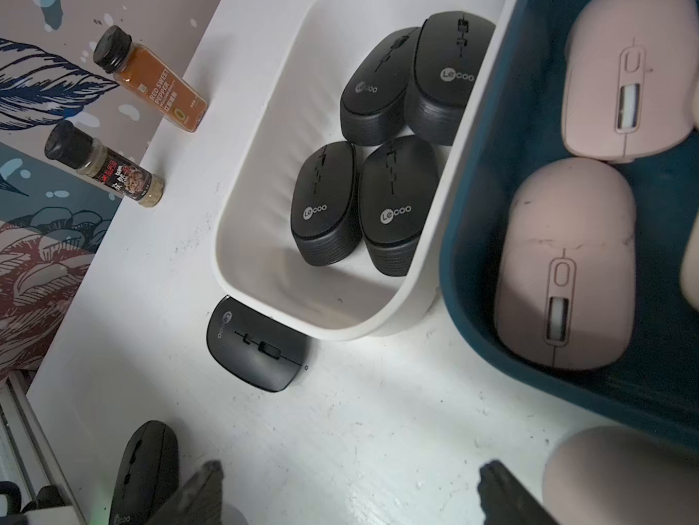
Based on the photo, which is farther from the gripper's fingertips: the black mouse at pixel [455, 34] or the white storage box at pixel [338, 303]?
The black mouse.
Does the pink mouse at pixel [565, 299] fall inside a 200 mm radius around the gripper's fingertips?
Yes.
